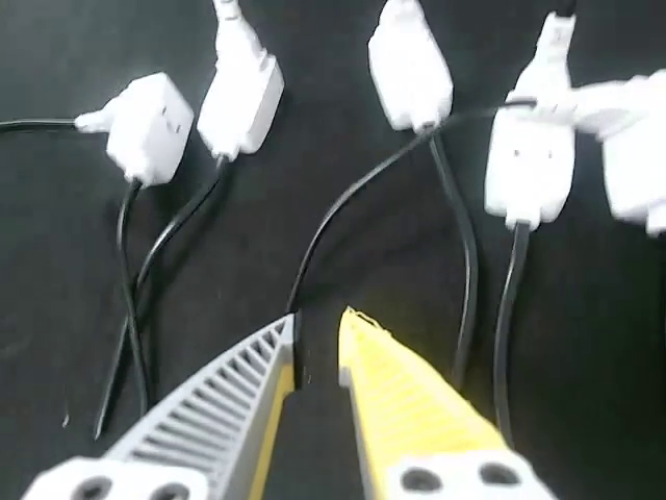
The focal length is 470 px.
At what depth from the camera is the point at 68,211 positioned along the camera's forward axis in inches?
8.85

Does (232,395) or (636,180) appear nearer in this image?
(232,395)

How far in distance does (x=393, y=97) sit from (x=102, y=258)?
148mm

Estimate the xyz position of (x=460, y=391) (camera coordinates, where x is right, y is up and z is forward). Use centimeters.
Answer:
(4.8, -5.1, 16.4)

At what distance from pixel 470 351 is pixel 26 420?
16.8cm

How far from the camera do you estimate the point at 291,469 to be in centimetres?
15.9

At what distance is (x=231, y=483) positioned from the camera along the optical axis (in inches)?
2.95

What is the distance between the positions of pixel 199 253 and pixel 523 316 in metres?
0.132

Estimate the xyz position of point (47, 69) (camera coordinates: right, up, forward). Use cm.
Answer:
(-16.1, 10.2, 27.8)

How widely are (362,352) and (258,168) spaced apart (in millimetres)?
133

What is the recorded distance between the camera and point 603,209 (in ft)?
0.620

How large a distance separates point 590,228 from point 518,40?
111 mm

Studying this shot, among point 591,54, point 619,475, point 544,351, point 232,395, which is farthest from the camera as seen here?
point 591,54

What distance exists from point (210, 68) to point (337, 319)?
0.531ft

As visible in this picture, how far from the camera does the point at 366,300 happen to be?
184mm

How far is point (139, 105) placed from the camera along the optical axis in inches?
8.21

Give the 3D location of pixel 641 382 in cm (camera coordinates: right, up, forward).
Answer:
(10.6, -4.6, 15.7)

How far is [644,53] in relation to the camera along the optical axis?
8.88 inches

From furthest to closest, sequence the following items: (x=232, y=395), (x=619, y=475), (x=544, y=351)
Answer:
1. (x=544, y=351)
2. (x=619, y=475)
3. (x=232, y=395)

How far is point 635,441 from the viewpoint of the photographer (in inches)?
5.88

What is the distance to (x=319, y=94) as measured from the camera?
9.45 inches

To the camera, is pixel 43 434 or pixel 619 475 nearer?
pixel 619 475
